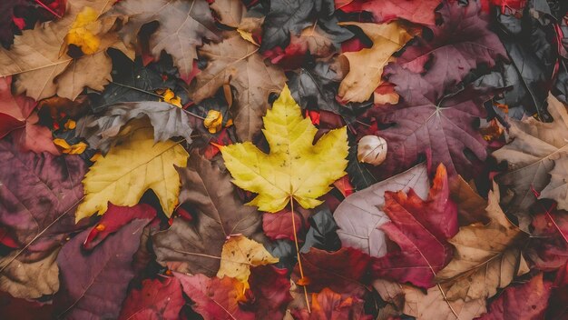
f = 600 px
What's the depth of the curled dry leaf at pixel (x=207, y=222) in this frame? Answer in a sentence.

In this image, the depth of the curled dry leaf at pixel (x=207, y=222) is roughly 47.7 cm.

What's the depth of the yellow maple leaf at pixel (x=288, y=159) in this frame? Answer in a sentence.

In this image, the depth of the yellow maple leaf at pixel (x=288, y=159) is roughly 48.7 cm.

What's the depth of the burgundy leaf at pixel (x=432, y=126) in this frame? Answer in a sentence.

In this image, the depth of the burgundy leaf at pixel (x=432, y=126) is roughly 49.2 cm.

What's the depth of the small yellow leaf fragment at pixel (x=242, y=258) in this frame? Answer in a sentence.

In this image, the depth of the small yellow leaf fragment at pixel (x=242, y=258) is roughly 47.1 cm.

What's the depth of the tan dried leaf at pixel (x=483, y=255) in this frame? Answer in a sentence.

In this image, the depth of the tan dried leaf at pixel (x=483, y=255) is roughly 46.7 cm.

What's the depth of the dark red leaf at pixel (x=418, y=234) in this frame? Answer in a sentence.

In this image, the depth of the dark red leaf at pixel (x=418, y=234) is roughly 46.8 cm.

